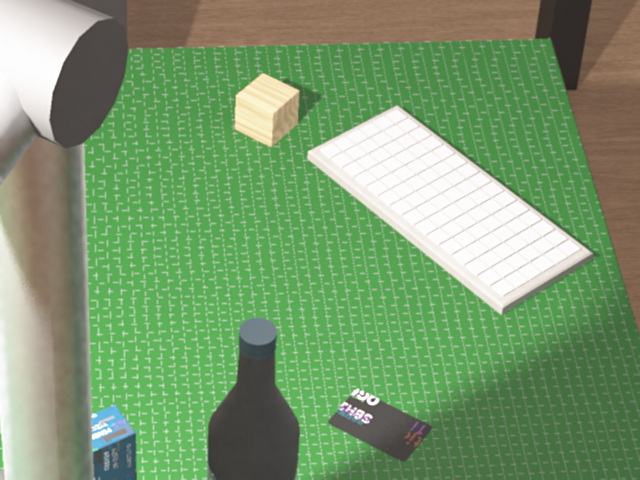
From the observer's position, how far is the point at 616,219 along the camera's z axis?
343.3 centimetres

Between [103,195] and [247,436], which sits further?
[103,195]

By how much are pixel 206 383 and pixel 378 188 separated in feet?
1.057

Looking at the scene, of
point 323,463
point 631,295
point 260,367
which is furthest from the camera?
point 631,295

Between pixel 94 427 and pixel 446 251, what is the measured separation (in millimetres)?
559

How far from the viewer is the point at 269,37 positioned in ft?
12.295

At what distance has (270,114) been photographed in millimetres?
2222

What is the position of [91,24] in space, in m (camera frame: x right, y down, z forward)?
(-0.140, -0.132, 1.264)

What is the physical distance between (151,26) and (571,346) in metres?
1.856

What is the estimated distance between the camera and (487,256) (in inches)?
83.35

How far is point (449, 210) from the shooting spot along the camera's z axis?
2.166 meters

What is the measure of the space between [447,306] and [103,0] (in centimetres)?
119.1

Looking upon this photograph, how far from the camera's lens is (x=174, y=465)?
191.4cm

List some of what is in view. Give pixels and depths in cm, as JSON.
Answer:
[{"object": "keyboard", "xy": [450, 209], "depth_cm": 216.7}, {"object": "cube", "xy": [266, 110], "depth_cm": 222.2}]

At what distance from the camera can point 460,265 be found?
2.110 metres

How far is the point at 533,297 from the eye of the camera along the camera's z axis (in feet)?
6.893

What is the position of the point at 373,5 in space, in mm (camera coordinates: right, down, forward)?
(99, -434, 3834)

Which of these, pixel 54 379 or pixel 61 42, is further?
pixel 54 379
